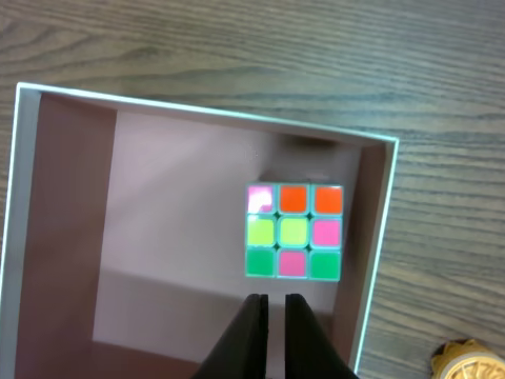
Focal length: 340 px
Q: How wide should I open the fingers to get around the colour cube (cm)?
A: 5.4 cm
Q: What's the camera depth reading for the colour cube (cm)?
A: 19.3 cm
